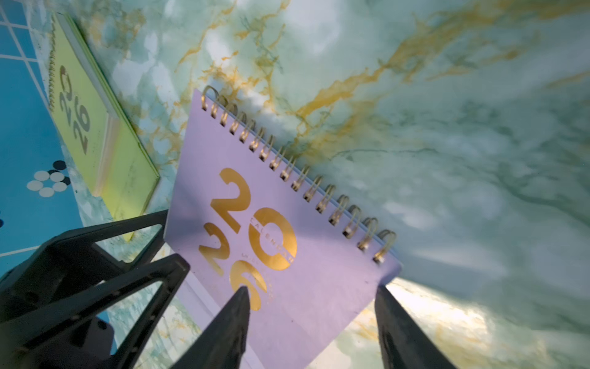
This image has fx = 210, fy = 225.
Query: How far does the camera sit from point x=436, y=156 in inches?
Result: 3.3
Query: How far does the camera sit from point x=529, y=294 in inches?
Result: 3.1
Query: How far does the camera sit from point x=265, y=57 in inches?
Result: 4.5
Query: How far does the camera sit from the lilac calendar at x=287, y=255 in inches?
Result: 4.7
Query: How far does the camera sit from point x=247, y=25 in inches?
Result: 4.6
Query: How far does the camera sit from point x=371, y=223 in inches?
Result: 4.0
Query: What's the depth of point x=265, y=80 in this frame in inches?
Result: 4.6
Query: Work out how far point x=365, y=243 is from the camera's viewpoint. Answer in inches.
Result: 3.9
